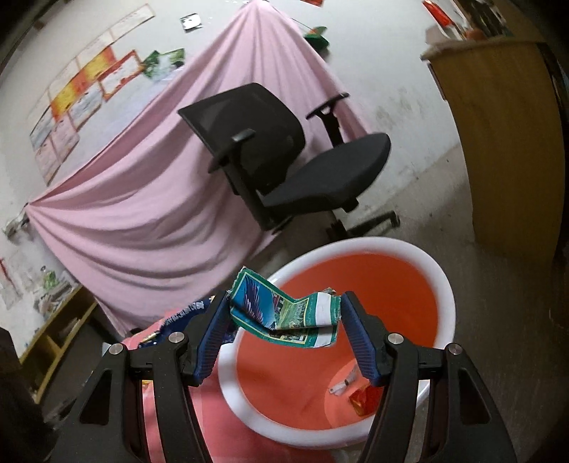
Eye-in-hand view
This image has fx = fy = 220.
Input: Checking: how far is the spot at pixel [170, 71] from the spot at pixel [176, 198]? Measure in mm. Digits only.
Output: 695
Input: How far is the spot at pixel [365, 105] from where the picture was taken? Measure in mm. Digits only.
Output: 1052
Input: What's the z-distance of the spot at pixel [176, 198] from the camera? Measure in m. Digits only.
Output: 0.916
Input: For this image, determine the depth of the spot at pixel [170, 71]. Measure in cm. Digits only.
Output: 76.8
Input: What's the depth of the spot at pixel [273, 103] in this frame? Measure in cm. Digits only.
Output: 85.2
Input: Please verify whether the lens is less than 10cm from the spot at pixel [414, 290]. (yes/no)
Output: no
